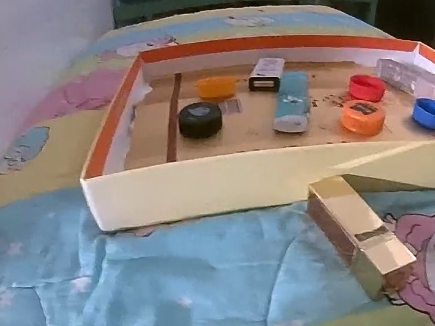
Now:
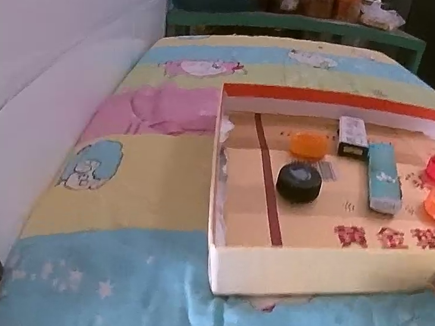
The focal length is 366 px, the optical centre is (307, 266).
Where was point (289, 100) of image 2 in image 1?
[205, 54]
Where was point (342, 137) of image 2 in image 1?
[253, 74]
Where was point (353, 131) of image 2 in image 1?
[267, 68]
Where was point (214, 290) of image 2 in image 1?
[101, 227]
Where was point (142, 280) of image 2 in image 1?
[44, 234]
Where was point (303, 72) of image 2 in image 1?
[236, 33]
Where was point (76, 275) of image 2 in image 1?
out of view
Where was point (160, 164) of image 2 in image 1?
[78, 136]
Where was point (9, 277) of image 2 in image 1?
out of view
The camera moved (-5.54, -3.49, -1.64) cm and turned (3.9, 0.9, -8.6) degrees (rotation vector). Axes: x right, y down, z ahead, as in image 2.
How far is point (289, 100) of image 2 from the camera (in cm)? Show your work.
Same point in image 1: (205, 54)
Lens distortion: too large to triangulate
Estimated depth ≈ 32.8 cm
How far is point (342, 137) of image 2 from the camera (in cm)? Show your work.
Same point in image 1: (253, 74)
Lens distortion: too large to triangulate
Estimated depth ≈ 28.8 cm
